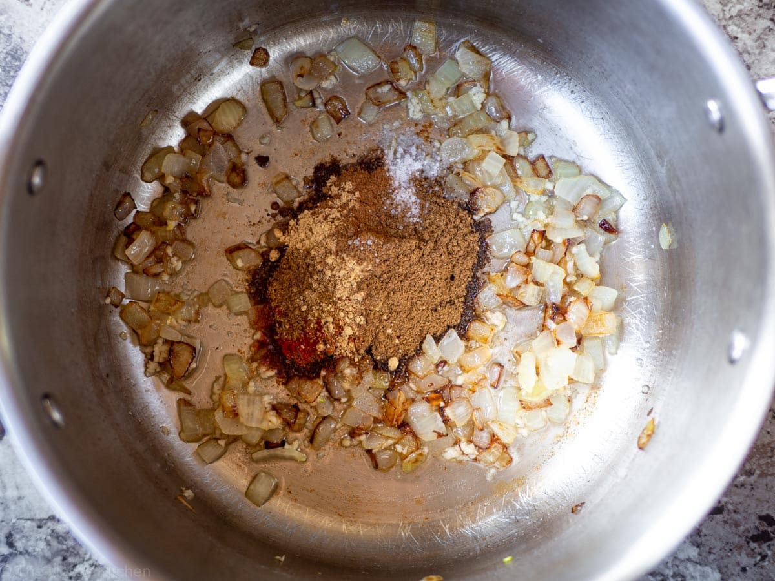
> How wide must the gripper open to fit around the brown ground spice?
Just about 70 mm.
> In the real world, how long is the translucent onion piece at (279, 454)?
18 mm end to end.
> How long is the diced onion at (580, 188) please?
I'd say 18 mm.
> How far back from the lens is the translucent onion piece at (279, 454)?
About 213 mm.
